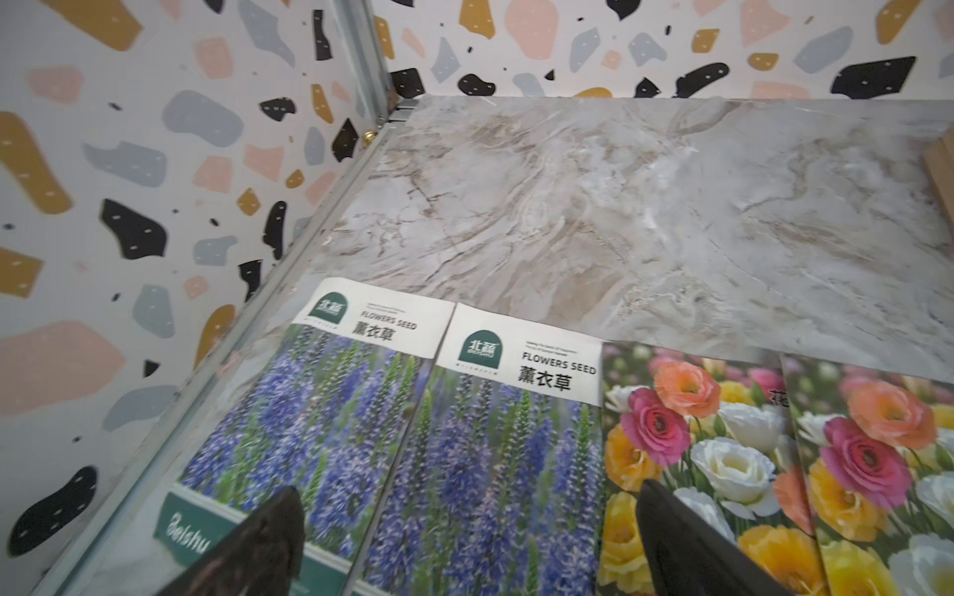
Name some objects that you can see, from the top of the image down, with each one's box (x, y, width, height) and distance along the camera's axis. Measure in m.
colorful flower seed packet: [155, 278, 299, 318], 0.192 m
colorful flower seed packet: [355, 304, 249, 292], 0.164 m
colorful flower seed packet: [597, 342, 230, 254], 0.167 m

